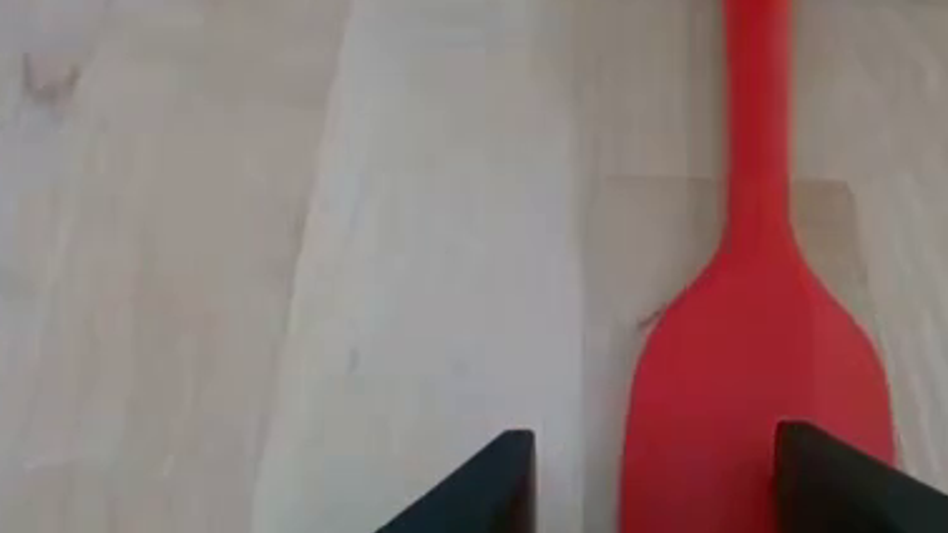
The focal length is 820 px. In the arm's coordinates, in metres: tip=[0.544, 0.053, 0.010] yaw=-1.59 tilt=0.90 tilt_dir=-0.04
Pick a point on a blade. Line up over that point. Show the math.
Blade: at (755, 431)
Spot straight below the gripper: (640, 478)
Offset right in the image ≈ 0.017 m
Offset up in the image ≈ 0.006 m
Image right, in the arm's axes = (cos(yaw), sin(yaw)) = (cos(-1.59), sin(-1.59)) = (-0.019, -1.000)
Image up, in the arm's axes = (-sin(yaw), cos(yaw)) = (1.000, -0.019)
Move = offset right × image right + offset up × image up = 0.017 × (-0.019, -1.000) + 0.006 × (1.000, -0.019) = (0.006, -0.017) m
Goal = tip + move = (0.544, 0.053) + (0.006, -0.017) = (0.550, 0.036) m
Length of the move = √(0.006² + (-0.017)²) = 0.018 m
Lined up before moving (within 0.02 m)? 0.018 < 0.02, so yes
